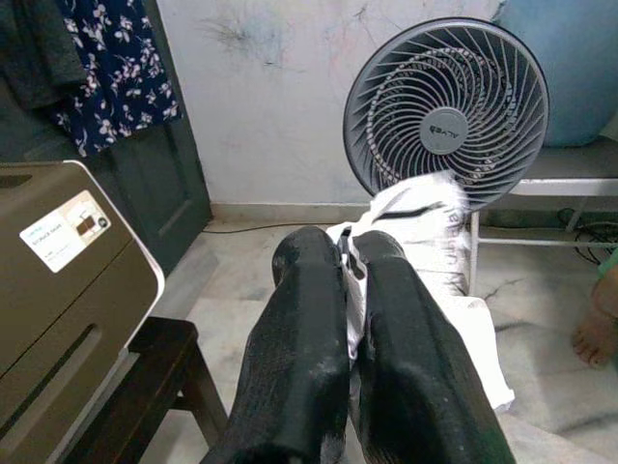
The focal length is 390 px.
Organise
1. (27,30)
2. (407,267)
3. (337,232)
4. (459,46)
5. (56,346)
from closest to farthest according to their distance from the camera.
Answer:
1. (407,267)
2. (337,232)
3. (56,346)
4. (459,46)
5. (27,30)

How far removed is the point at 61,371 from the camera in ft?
1.25

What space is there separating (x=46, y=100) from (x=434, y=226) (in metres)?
0.99

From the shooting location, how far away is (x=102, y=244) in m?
0.45

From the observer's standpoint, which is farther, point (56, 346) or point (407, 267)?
point (56, 346)

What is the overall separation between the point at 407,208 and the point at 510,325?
1.06m

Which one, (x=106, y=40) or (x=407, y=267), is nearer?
(x=407, y=267)

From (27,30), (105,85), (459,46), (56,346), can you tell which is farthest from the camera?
(105,85)

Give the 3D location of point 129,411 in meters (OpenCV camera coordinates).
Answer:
(-0.222, 0.227, 0.481)

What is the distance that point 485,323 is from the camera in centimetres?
11.2

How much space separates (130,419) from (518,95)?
0.61 m

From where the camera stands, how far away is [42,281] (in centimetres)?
37.6

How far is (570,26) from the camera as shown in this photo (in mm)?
971

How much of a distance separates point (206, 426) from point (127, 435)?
276 mm

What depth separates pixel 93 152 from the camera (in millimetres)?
957

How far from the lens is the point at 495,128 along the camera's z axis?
496 millimetres

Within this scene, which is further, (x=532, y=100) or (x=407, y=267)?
(x=532, y=100)

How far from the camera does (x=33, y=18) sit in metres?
0.76

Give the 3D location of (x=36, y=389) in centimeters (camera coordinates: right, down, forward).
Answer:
(-25.5, 15.1, 36.5)

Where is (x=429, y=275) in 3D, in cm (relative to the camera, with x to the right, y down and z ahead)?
(3.5, 1.4, 11.6)

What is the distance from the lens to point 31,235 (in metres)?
0.38

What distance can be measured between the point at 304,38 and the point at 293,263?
1.30m

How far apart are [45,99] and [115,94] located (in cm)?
19.8
